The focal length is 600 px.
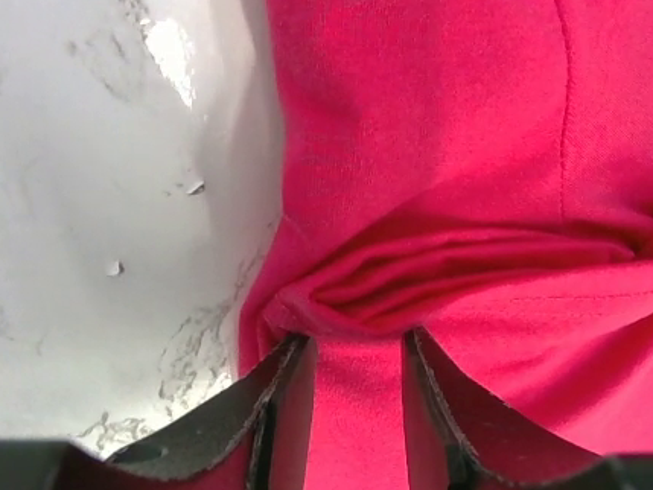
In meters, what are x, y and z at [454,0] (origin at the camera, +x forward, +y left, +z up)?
(0.124, -0.027, 0.051)

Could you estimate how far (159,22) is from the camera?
105 mm

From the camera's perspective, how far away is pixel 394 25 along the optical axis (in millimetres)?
122

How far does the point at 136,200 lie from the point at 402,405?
9.6 cm

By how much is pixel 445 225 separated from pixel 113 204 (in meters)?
0.08

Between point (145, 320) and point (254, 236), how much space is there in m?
0.03

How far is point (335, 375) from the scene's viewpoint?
0.513 feet

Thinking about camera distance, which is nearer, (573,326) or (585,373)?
(573,326)

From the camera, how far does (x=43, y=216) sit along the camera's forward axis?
0.11 m

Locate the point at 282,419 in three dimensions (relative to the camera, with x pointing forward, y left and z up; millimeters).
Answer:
(103, 8, -30)

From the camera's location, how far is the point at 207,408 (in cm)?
9.4

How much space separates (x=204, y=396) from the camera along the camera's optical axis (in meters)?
0.15

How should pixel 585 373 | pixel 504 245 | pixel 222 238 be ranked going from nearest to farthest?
pixel 222 238, pixel 504 245, pixel 585 373

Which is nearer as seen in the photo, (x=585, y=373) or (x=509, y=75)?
(x=509, y=75)

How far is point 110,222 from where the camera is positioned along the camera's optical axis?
0.382ft

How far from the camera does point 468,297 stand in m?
0.15

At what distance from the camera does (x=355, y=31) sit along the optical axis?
119 millimetres

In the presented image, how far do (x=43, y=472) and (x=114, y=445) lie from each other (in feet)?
0.38

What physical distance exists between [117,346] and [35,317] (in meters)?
0.02

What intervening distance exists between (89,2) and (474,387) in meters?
0.09

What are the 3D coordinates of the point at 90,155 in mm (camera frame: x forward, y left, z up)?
(110, 42, 16)

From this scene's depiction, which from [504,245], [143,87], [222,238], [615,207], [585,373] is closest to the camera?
[143,87]
